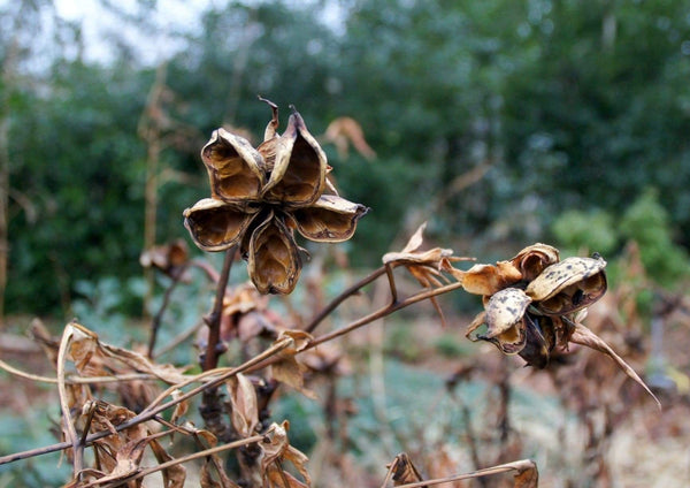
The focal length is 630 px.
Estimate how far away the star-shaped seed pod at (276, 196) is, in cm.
39.0
